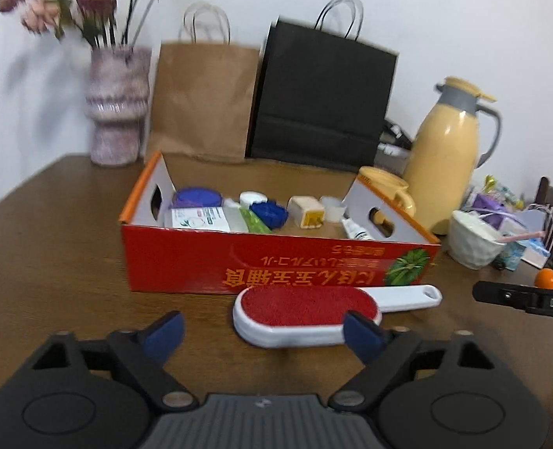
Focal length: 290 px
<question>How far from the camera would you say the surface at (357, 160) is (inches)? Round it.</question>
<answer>22</answer>
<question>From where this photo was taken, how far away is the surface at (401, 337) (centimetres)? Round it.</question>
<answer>9</answer>
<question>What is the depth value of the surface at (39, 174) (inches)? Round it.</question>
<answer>16</answer>
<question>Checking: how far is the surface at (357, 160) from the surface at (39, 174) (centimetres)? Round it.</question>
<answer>63</answer>
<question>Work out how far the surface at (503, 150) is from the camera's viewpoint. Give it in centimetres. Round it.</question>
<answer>73</answer>
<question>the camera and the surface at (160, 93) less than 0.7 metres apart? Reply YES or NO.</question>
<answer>YES</answer>
